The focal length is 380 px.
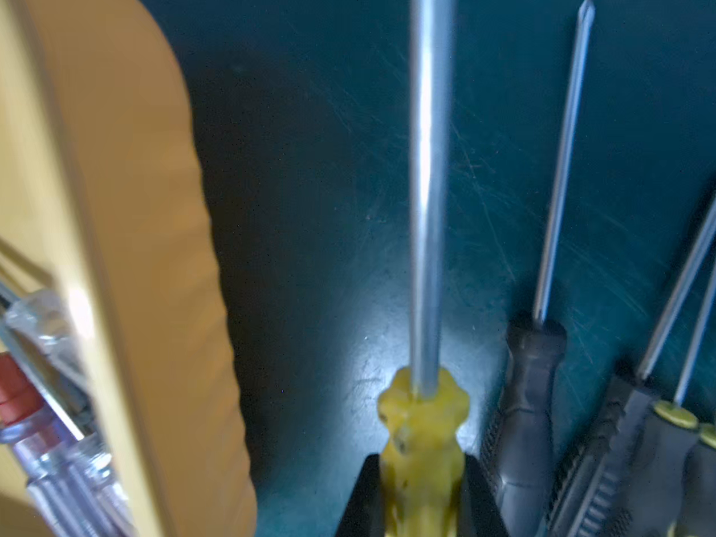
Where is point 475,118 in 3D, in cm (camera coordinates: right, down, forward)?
(4.2, -4.9, 13.0)

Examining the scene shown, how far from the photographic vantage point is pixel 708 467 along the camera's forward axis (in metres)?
0.117

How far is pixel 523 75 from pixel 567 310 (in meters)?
0.079

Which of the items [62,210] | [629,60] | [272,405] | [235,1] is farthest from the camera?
[272,405]

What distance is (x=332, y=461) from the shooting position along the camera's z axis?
173 millimetres

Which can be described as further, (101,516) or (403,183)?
(101,516)

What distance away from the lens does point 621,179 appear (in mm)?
120

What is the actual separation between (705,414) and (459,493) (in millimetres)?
119

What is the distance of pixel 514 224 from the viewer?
133 mm

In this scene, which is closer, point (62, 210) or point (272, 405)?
point (62, 210)

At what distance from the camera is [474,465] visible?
0.080 m

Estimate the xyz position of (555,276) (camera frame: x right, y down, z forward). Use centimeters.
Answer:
(7.3, 0.3, 13.2)

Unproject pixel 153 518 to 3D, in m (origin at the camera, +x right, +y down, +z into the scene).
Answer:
(-0.044, 0.051, 0.089)

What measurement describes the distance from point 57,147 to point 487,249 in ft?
0.390

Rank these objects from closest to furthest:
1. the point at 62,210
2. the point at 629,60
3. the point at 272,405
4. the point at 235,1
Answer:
the point at 62,210, the point at 629,60, the point at 235,1, the point at 272,405

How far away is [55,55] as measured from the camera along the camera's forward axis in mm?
69

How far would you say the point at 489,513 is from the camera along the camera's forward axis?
0.066m

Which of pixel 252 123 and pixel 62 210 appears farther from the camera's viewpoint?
pixel 252 123

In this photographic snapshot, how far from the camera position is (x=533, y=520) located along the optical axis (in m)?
0.127

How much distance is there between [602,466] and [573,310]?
5.2 cm

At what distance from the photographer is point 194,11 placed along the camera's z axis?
0.151 meters

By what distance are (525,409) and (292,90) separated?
0.446ft

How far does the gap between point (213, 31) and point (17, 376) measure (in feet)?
0.465
